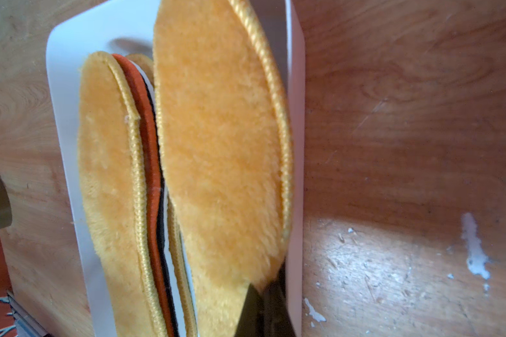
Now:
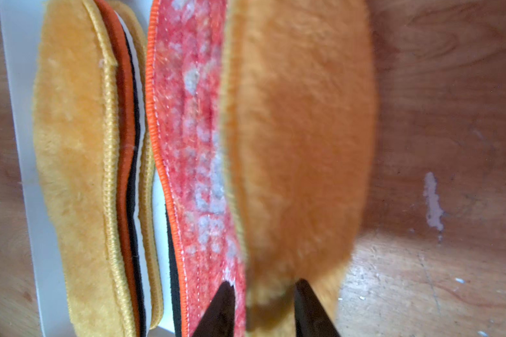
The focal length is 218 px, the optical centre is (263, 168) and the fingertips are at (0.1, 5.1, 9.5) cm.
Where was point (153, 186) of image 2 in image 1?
[178, 222]
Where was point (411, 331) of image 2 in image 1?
out of view
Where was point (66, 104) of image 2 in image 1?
[102, 155]
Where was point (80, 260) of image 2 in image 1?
[122, 291]
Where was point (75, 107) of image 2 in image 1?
[108, 158]
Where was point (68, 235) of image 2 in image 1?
[111, 268]
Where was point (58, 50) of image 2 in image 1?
[92, 108]
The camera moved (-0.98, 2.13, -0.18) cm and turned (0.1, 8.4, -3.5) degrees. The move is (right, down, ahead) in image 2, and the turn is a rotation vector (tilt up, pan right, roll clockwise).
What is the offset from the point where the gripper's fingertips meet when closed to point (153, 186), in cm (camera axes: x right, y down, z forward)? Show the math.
Same point in image 1: (178, 222)
Lens distortion: small, but non-square pixels can throw off triangulation
Depth: about 16.3 cm
Right of the camera = (x - centre x) * depth / focal length = (153 - 263) * 16.3 / 218 = -8.2 cm
Down from the camera = (y - centre y) * depth / focal length = (186 - 168) * 16.3 / 218 = 1.3 cm
From the fingertips = (right, down, depth) - fingertips = (-8.2, 1.3, 16.3) - (0.1, 5.1, 9.5) = (-8.3, -3.8, 6.8) cm
Between the fingers? no
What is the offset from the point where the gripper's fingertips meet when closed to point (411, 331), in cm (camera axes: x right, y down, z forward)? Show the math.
Same point in image 1: out of view, so can't triangulate
Depth: about 12.1 cm
Right of the camera: about 8.3 cm
Down from the camera: about 8.5 cm
From the fingertips = (right, down, depth) - fingertips = (8.3, 8.5, 12.1) - (0.1, 5.1, 9.5) = (8.2, 3.4, 2.6) cm
Between the fingers? no
